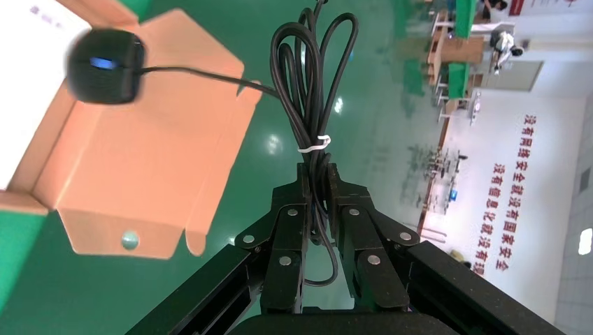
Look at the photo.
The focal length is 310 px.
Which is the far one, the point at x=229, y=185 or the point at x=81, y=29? point at x=229, y=185
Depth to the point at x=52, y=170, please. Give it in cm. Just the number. 35.1
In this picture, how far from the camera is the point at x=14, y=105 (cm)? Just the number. 32.5
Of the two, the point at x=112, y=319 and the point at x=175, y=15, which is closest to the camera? point at x=175, y=15
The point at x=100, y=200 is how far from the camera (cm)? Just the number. 37.2
